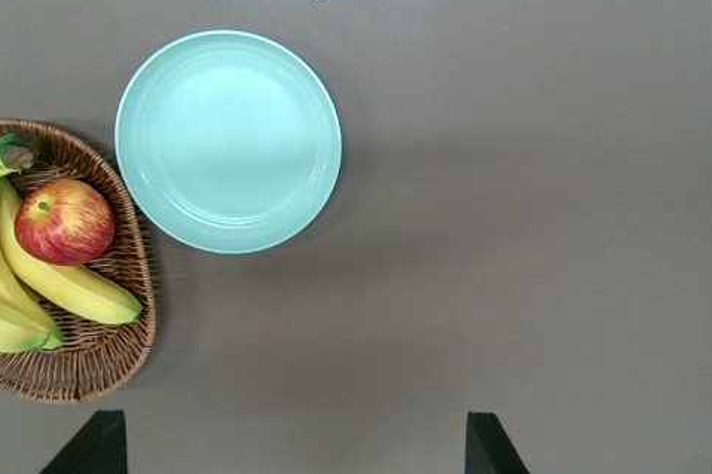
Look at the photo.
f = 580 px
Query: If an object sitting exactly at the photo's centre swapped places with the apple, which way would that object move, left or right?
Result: Left
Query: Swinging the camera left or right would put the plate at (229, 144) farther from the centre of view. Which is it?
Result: Right
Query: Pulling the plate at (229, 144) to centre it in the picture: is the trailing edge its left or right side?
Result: Left
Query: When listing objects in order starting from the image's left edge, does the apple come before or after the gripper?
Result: Before
